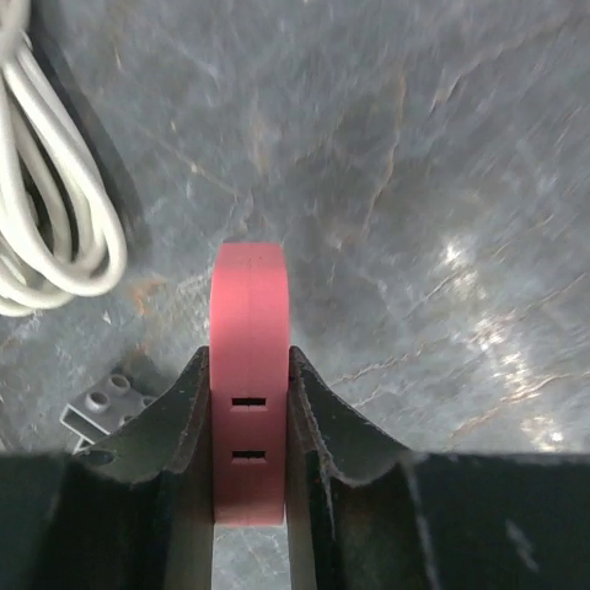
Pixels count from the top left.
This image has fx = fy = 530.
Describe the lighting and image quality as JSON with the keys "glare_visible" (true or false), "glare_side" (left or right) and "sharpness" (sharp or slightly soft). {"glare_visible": true, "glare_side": "right", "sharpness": "slightly soft"}
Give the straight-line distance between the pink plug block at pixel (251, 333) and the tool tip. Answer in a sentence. It measures 40 mm.
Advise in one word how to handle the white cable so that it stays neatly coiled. Gently
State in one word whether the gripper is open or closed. Closed
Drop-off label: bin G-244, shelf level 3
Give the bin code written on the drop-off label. Bin G-244
